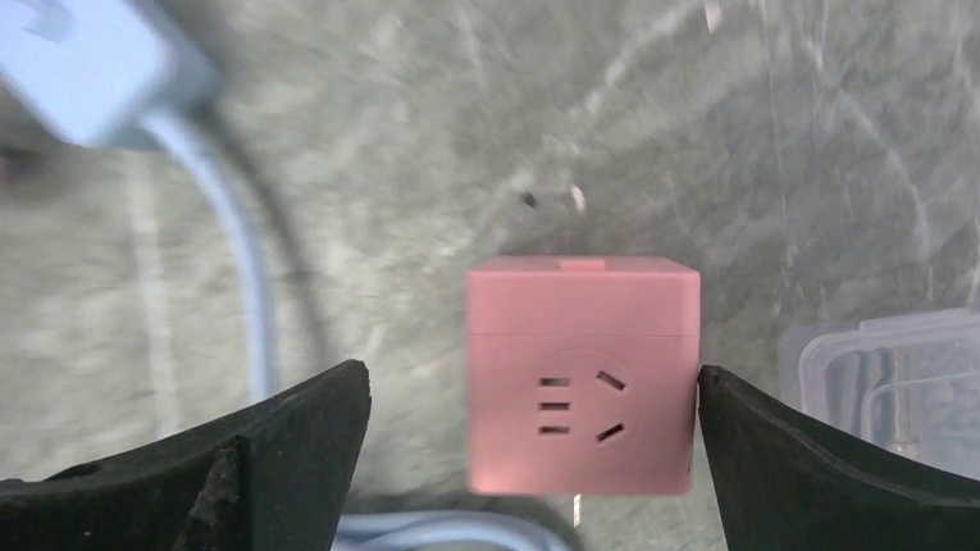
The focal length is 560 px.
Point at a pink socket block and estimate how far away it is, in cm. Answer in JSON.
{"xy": [582, 323], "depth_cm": 13.7}
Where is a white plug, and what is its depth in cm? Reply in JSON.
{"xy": [103, 64], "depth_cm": 16.3}
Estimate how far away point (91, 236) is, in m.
0.198
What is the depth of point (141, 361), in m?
0.205
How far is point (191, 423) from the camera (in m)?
0.208
